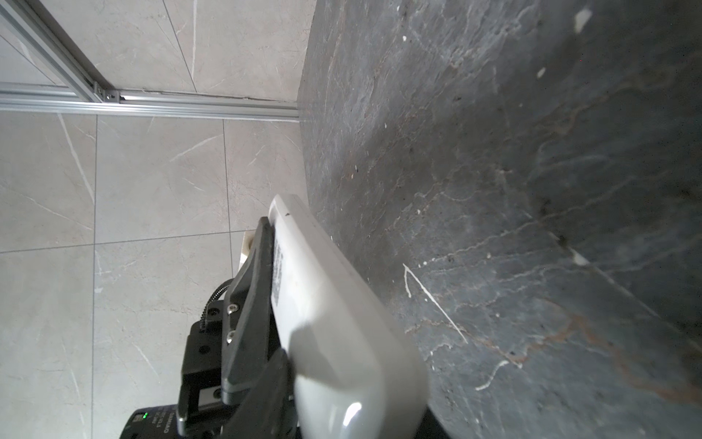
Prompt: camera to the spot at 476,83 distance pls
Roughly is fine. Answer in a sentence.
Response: The spot at 476,83 sits 125mm from the camera.

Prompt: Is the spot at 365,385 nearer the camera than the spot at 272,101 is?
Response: yes

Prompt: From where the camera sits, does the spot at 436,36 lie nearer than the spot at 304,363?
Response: no

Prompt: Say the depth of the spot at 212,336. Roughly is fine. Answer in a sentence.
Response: The camera sees the spot at 212,336 at a depth of 157mm.

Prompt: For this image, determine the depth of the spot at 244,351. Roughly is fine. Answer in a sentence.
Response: Looking through the camera, the spot at 244,351 is about 126mm away.

